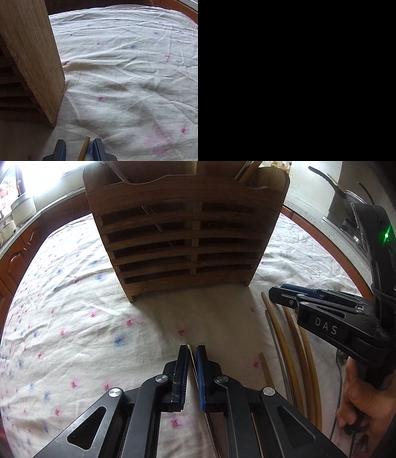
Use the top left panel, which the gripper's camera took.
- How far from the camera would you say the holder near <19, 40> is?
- about 8.0 cm
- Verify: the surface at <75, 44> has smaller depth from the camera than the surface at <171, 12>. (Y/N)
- Y
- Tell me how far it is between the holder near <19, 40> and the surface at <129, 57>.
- about 15.9 cm
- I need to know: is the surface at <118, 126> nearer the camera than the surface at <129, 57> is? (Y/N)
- Y
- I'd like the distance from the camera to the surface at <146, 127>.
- about 12.8 cm
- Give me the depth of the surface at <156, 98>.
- about 15.2 cm
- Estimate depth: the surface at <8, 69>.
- about 8.5 cm
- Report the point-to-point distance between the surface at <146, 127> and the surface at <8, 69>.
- about 12.7 cm
